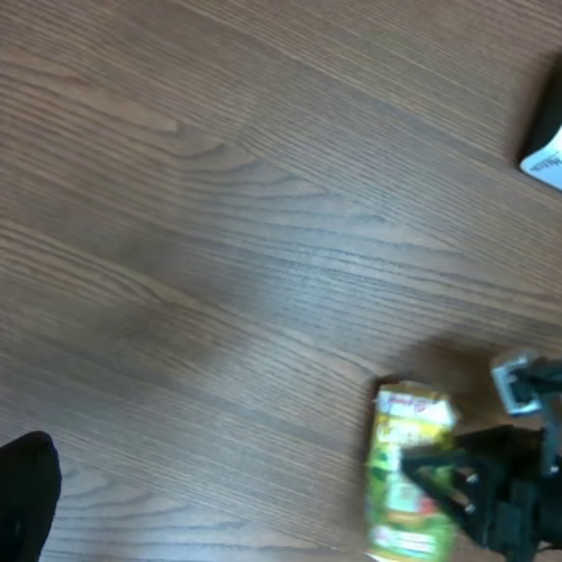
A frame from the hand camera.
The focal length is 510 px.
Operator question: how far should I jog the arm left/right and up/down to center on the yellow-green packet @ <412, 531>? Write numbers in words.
Seven centimetres right, twenty-six centimetres down.

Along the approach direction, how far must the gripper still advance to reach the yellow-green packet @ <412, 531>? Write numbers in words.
Eighteen centimetres.

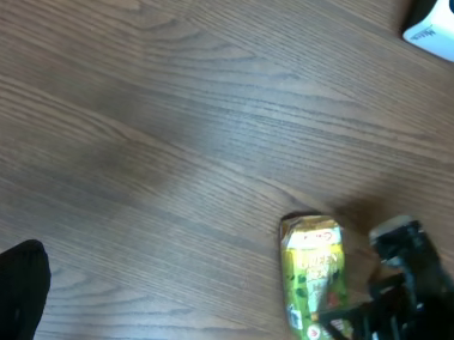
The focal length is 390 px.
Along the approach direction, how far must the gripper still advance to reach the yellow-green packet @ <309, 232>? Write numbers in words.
Twenty-four centimetres.

